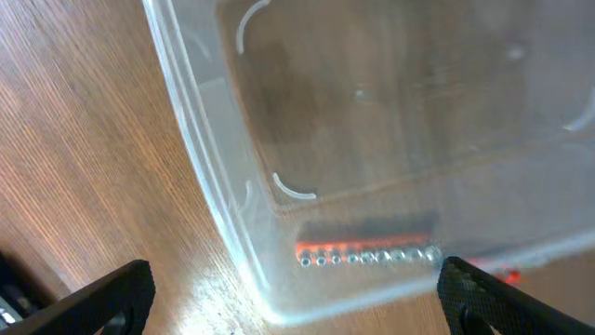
Q: The gripper must shift which way to line up with the container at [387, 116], left or right?
A: Right.
Q: how far in front of the tool tip is the container, along the approach
(Unit: cm) Roughly is fine.
A: 15 cm.
